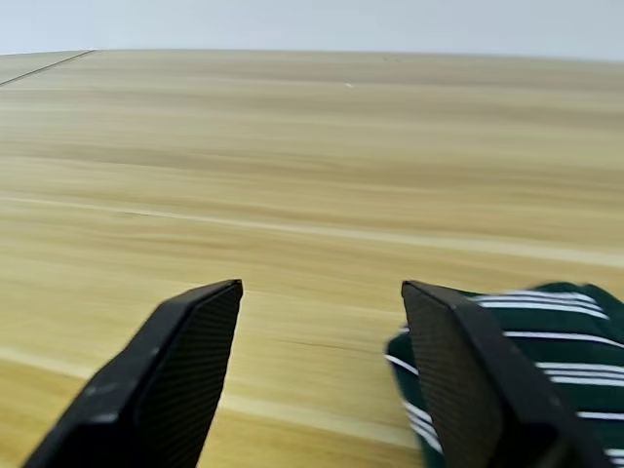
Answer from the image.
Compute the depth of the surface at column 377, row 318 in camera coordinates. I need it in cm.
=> Somewhere near 17.6 centimetres.
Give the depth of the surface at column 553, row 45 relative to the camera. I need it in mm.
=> It's about 473 millimetres away.
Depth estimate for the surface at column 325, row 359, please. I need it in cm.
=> The depth is 15.9 centimetres.
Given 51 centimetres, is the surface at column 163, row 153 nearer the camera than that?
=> Yes.
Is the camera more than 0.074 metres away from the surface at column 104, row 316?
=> Yes.
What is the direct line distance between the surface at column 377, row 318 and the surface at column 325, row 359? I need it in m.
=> My estimate is 0.041 metres.
